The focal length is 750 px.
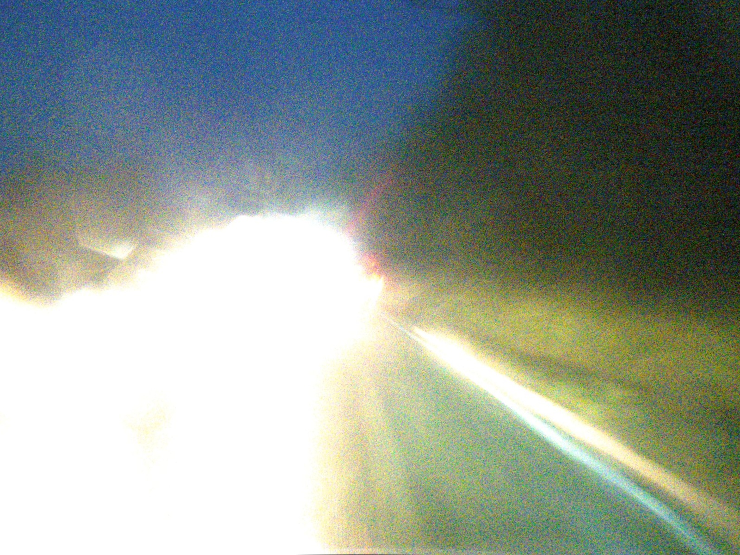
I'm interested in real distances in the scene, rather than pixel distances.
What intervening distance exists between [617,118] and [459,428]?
530 inches

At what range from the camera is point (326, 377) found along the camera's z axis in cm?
1117

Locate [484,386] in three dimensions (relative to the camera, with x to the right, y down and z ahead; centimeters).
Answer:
(165, 150, 1083)

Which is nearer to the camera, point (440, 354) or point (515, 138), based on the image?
point (440, 354)

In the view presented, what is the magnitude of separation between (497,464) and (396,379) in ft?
16.7

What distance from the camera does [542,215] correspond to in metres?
25.4

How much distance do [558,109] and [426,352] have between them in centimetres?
1289

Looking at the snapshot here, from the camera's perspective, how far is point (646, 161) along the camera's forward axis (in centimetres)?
1802

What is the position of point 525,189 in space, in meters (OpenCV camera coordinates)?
(5.47, -2.95, 26.42)

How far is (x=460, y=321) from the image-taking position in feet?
71.0

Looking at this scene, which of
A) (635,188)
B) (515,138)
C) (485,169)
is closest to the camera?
(635,188)

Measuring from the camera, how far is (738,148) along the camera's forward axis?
45.5 feet

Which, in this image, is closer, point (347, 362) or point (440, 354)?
point (347, 362)

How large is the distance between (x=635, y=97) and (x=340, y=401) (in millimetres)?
12872

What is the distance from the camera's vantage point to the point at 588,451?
6746 mm

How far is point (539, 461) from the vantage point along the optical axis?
6.59 m

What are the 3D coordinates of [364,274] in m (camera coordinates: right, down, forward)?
(-0.21, -0.10, 26.97)

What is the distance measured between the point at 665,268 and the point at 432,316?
11134mm

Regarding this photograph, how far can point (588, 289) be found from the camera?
16.5 metres

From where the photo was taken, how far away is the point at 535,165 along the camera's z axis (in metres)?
25.2

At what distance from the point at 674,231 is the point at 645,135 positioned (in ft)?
9.33

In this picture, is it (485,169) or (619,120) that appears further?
(485,169)

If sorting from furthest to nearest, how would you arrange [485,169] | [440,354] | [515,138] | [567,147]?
[485,169] > [515,138] > [567,147] > [440,354]
